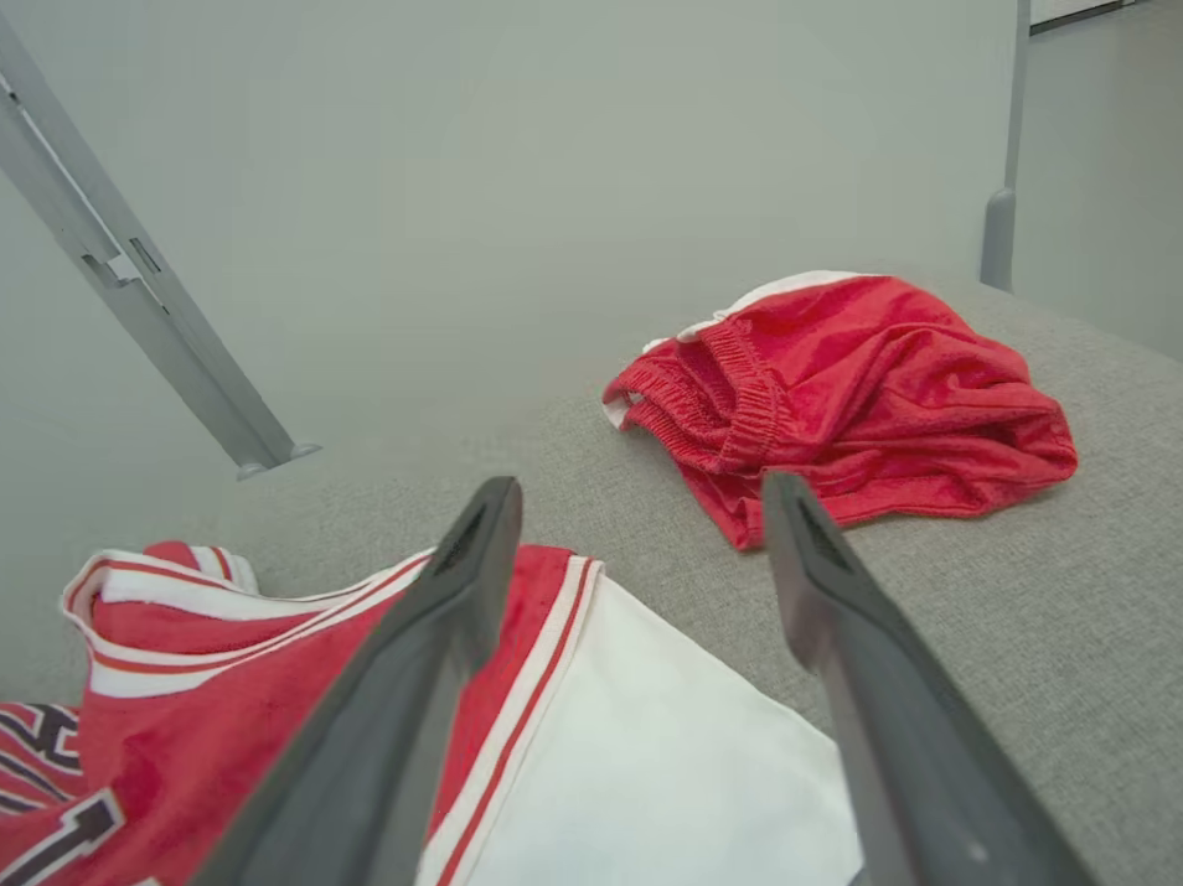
Question: For the garment at (x=836, y=385), is its width over 40 cm?
Answer: Nope

Question: Compute the depth of the garment at (x=836, y=385) in camera coordinates. Tell me briefly.
Answer: Looks like 25.5 cm.

